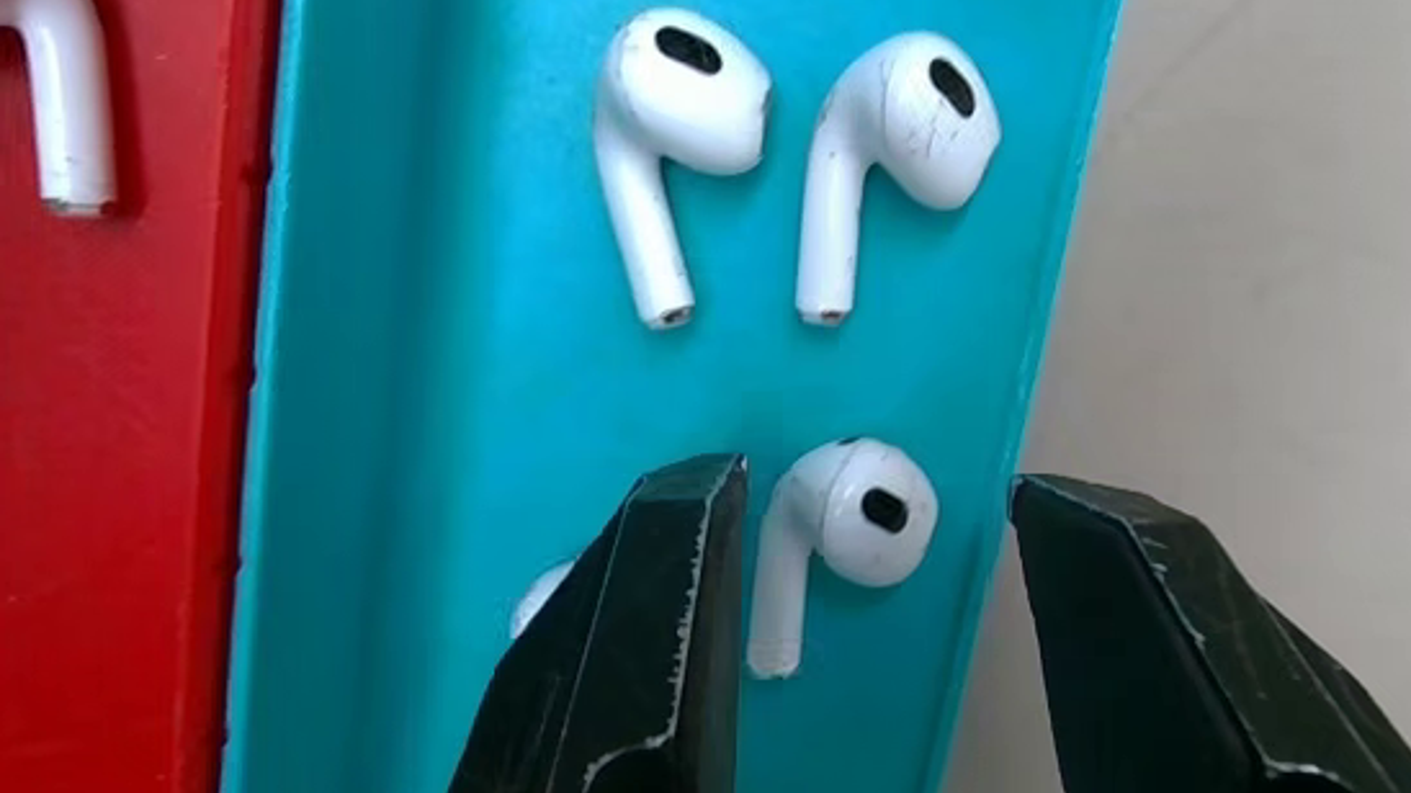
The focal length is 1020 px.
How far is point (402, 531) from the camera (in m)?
0.127
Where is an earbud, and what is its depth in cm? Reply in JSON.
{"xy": [683, 91], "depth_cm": 11.0}
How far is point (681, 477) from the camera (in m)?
0.108
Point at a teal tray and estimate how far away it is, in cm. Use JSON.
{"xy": [467, 392], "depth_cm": 12.6}
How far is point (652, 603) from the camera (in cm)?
7.0
